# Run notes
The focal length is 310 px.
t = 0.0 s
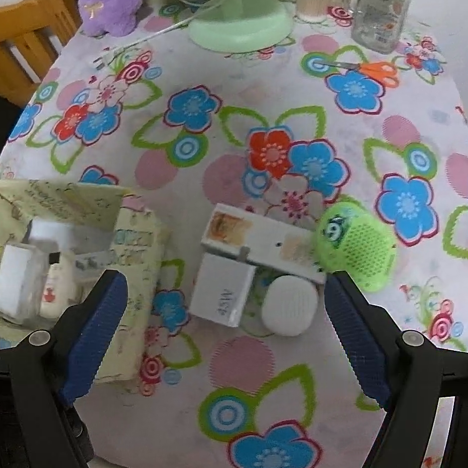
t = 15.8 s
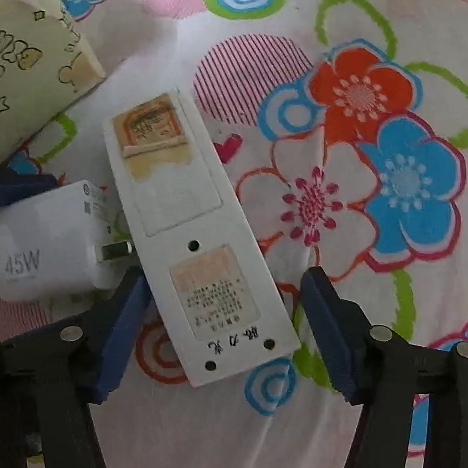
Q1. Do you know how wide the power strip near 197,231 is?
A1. The power strip near 197,231: about 4.3 centimeters.

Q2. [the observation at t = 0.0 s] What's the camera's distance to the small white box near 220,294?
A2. About 25.4 centimeters.

